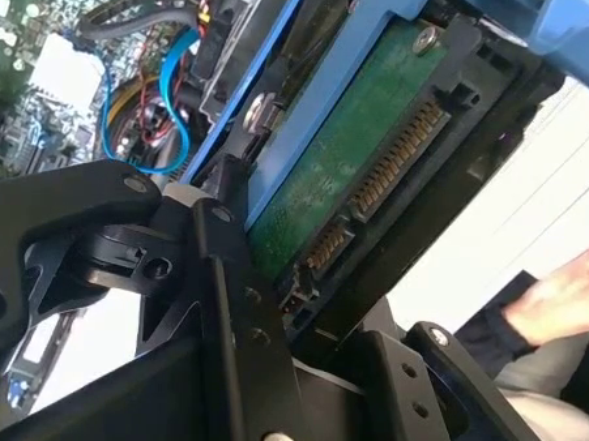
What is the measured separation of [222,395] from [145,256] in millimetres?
43

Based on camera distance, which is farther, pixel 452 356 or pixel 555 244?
pixel 555 244

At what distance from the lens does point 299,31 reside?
167 millimetres

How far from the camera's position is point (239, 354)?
77 millimetres

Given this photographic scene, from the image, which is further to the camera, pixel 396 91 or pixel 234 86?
pixel 234 86

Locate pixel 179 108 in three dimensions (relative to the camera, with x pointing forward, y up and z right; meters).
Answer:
(0.296, 0.065, -0.067)

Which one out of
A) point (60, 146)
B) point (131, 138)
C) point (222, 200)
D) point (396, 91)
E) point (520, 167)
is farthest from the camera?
point (520, 167)

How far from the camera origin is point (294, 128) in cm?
13.0

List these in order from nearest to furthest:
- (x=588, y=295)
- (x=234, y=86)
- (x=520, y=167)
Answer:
(x=234, y=86) → (x=520, y=167) → (x=588, y=295)

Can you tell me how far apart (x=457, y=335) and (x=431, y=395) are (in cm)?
61.4

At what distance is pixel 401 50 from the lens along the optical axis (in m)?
0.11

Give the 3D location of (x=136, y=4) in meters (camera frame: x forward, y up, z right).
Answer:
(0.231, 0.099, -0.072)

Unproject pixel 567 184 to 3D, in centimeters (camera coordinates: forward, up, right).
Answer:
(47.0, 3.1, 23.7)

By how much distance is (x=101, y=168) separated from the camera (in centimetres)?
10.5

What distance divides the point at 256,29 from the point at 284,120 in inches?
4.75

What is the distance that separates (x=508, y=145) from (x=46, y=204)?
0.267ft

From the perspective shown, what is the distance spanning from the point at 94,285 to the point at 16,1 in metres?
0.33

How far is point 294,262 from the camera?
108 millimetres

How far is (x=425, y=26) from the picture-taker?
102 millimetres

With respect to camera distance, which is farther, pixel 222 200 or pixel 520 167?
pixel 520 167

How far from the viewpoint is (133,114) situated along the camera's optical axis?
0.34 metres

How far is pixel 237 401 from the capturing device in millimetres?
69

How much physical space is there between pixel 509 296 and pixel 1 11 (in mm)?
627
